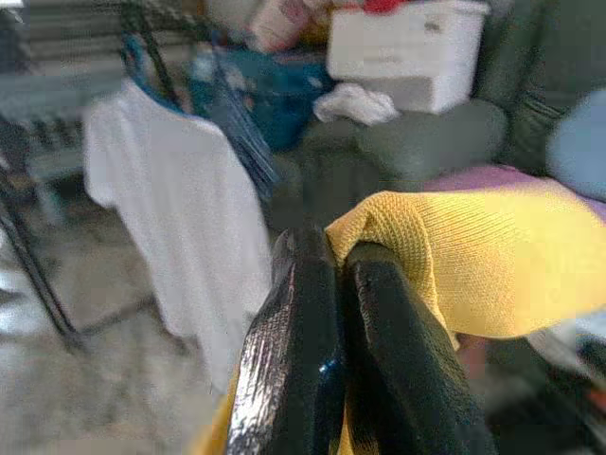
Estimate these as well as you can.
Q: What's the distance from my viewpoint to point column 382, row 133, in cm? Tell me briefly.
A: Somewhere near 100.8 centimetres.
Q: What's the distance from my viewpoint to point column 534, row 250, in cm? Tell me briefly.
A: Somewhere near 10.1 centimetres.
Q: What's the distance from my viewpoint to point column 476, row 260, in cm? Tell me briefly.
A: Somewhere near 9.8 centimetres.
